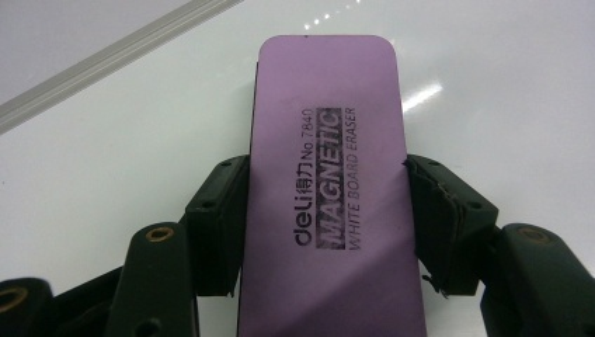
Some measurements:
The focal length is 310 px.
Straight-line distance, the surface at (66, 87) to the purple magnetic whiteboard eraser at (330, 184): 6 in.
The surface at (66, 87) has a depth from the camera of 6 in.
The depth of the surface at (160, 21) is 7 in.
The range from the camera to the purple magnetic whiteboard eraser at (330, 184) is 3 in.
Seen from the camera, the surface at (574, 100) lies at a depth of 5 in.
